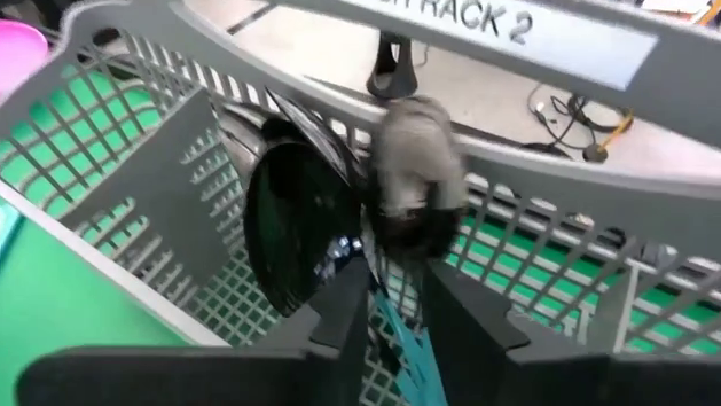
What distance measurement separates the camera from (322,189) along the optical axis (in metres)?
0.126

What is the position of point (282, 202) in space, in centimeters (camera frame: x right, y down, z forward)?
(-2.8, 0.0, 13.2)

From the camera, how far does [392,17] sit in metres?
0.103

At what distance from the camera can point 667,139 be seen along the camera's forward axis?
1.658 m

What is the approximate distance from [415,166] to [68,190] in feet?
0.634

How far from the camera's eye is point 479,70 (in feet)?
6.601

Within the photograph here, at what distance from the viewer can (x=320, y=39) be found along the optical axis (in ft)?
7.245

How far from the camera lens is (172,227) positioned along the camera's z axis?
0.196 metres

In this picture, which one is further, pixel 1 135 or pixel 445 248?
pixel 1 135

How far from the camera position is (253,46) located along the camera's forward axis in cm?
216.0

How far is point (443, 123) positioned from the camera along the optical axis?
0.109m

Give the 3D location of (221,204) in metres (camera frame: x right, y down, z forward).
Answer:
(-0.085, 0.001, 0.226)

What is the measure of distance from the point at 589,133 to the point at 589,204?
1.883 metres

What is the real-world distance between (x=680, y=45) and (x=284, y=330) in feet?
0.320

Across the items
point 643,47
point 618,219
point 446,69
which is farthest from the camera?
point 446,69

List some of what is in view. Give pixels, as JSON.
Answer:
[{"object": "blue-handled utensil", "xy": [407, 342]}]

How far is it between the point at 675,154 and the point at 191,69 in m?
2.043

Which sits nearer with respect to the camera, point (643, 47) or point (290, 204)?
point (643, 47)
